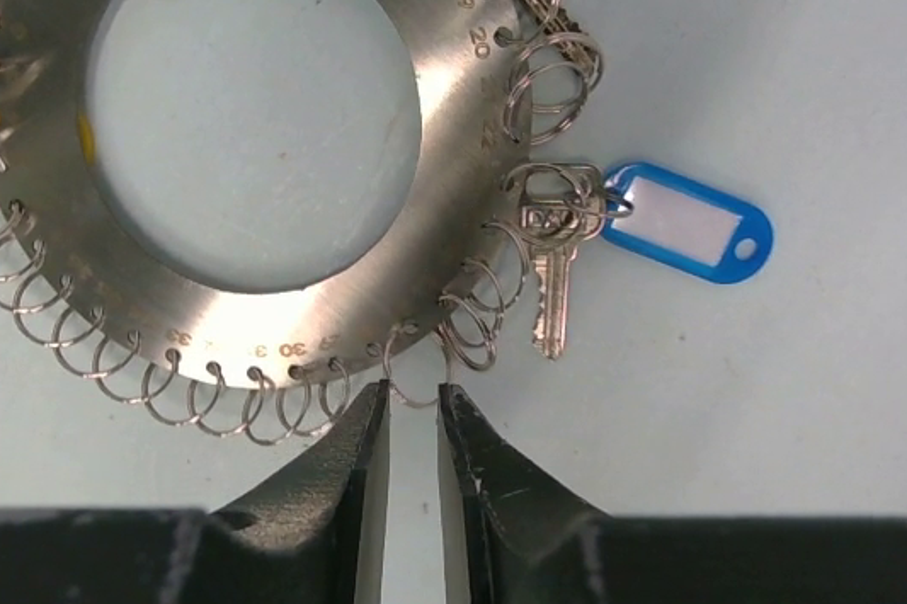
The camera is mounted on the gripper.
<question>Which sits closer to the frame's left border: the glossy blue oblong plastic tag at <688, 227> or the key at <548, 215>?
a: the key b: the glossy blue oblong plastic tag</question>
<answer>a</answer>
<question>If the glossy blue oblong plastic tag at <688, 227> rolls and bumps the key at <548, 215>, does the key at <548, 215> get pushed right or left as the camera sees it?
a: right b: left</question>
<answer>b</answer>
